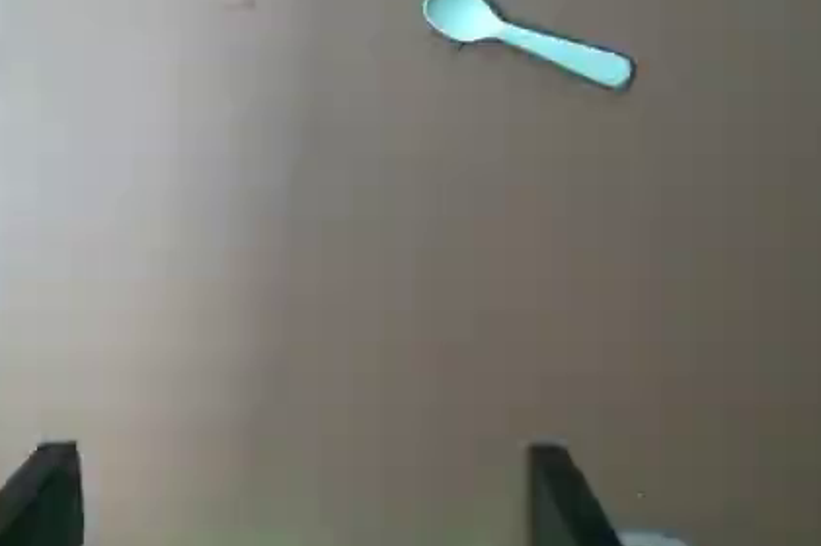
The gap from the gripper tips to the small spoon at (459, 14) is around 17 inches.
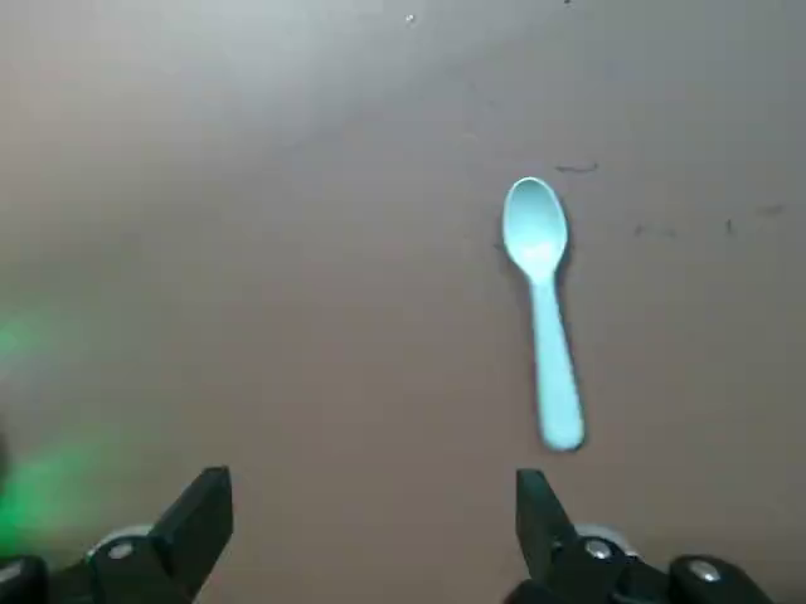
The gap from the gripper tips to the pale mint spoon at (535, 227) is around 7 inches.
